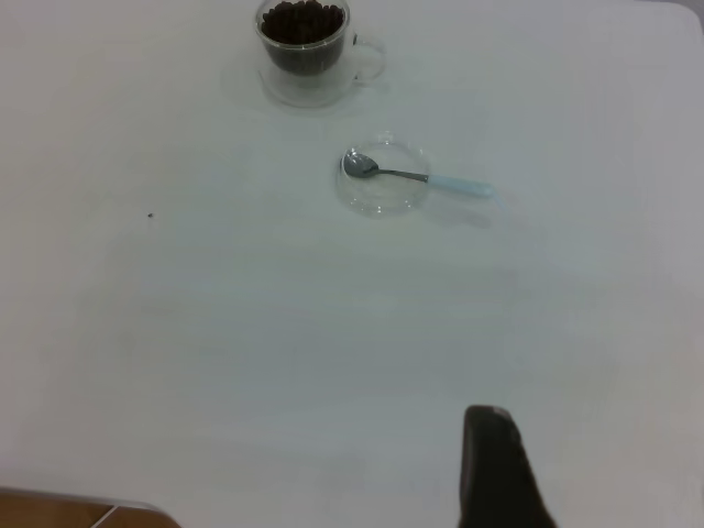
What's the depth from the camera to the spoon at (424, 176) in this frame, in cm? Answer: About 59.6 cm.
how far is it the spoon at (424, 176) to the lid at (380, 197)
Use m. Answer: Around 0.045 m.
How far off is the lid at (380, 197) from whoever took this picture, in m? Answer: The lid at (380, 197) sits about 0.586 m away.
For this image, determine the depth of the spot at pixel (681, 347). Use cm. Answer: Depth: 50.3 cm.
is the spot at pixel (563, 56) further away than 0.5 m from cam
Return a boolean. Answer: True
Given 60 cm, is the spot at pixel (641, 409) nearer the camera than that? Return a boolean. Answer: True
